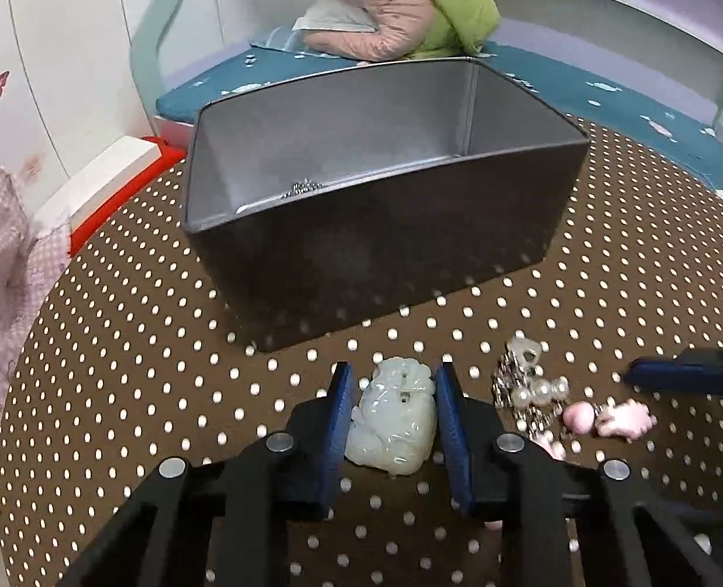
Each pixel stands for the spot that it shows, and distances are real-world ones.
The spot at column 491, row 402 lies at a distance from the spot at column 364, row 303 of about 6.0 cm.
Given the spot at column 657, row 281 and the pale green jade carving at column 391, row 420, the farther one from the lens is the spot at column 657, row 281.
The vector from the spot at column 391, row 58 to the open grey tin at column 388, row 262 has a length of 119.2 cm.
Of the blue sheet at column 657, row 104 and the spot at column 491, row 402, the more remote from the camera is the blue sheet at column 657, row 104.
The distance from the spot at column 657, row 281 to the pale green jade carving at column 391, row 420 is 15.9 cm.
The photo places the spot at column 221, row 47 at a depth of 114.7 cm.
